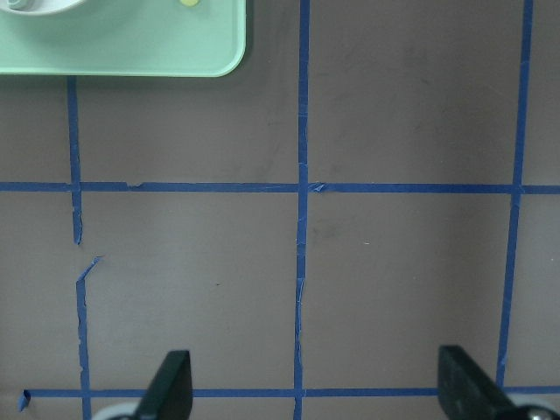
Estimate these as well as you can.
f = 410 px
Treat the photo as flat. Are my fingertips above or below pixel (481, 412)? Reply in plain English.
In the photo, the fingertips are above pixel (481, 412).
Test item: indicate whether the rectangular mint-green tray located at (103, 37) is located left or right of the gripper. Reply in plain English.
Easy: left.
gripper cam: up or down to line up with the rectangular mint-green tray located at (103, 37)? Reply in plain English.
Should be up.
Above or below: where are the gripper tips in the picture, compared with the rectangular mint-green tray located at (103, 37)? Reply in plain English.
In the picture, the gripper tips are below the rectangular mint-green tray located at (103, 37).
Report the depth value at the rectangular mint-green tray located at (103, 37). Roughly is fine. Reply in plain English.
0.41 m or so.
